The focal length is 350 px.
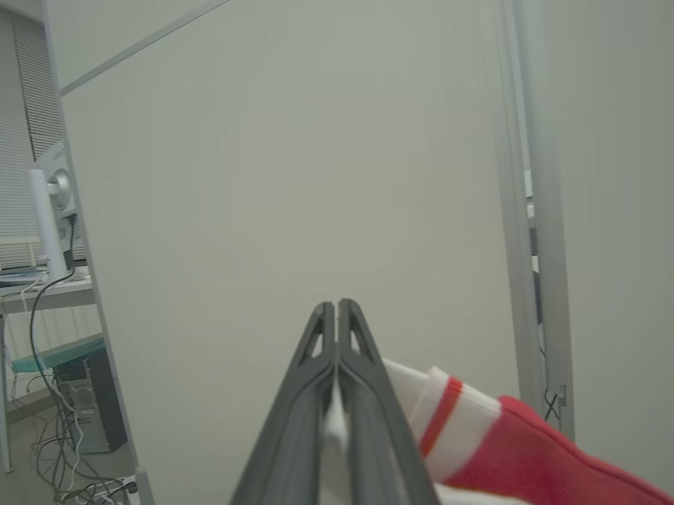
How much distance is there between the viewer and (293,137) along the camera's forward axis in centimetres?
61.6

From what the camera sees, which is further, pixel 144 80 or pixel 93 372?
pixel 93 372

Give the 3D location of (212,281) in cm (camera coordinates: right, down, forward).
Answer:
(-26.1, 6.1, 71.4)

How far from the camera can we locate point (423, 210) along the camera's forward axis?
1.798ft

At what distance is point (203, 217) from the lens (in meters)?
0.708

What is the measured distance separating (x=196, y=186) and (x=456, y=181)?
1.630 ft

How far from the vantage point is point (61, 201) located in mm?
1031

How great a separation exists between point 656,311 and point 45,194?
1.412 metres

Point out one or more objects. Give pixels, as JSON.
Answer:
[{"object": "garment", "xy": [514, 456]}]

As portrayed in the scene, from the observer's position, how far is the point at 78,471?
1.271 m

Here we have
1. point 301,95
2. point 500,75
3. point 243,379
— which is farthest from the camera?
point 243,379

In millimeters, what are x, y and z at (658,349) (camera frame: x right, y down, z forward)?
(422, 127, 436)

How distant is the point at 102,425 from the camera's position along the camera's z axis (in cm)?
133.1

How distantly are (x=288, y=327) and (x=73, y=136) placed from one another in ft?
2.389

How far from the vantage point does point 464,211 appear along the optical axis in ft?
1.720

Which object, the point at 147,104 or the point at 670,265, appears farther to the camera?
the point at 147,104

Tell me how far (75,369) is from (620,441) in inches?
64.77

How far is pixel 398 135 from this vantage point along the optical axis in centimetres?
55.1
